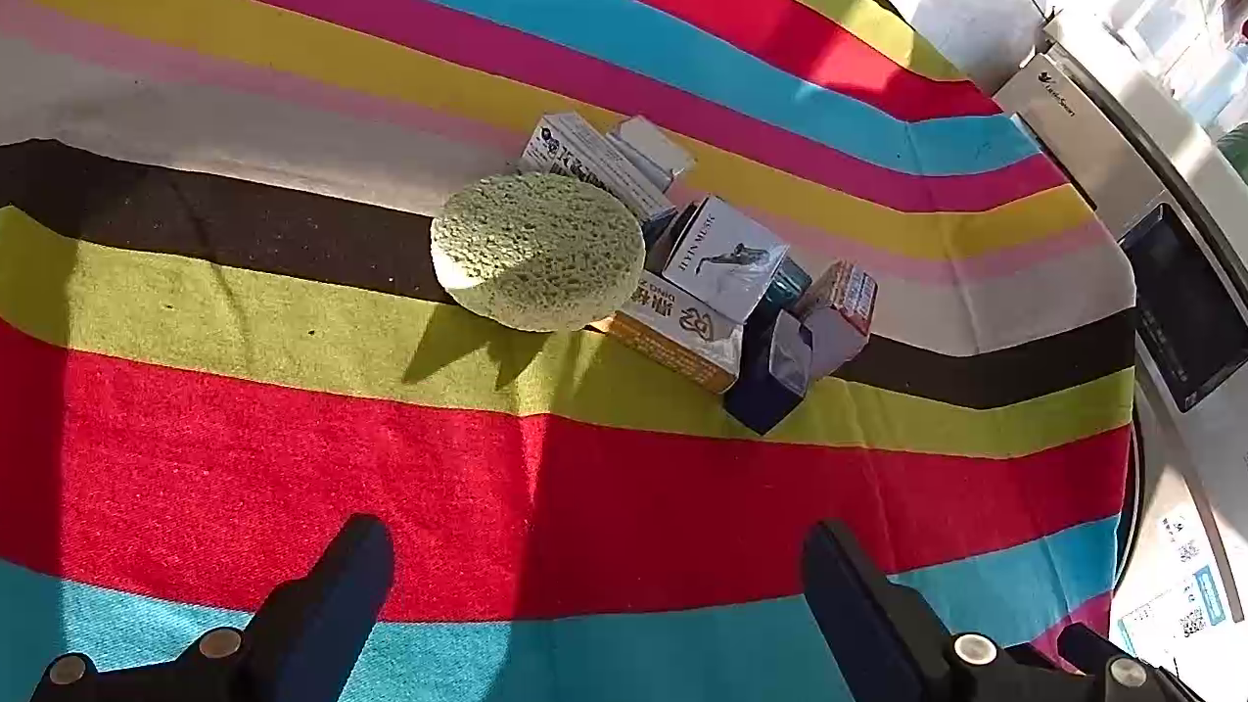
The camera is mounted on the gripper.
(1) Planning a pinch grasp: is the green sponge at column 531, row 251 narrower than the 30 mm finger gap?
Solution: nope
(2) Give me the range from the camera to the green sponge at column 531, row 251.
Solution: approximately 21.0 cm
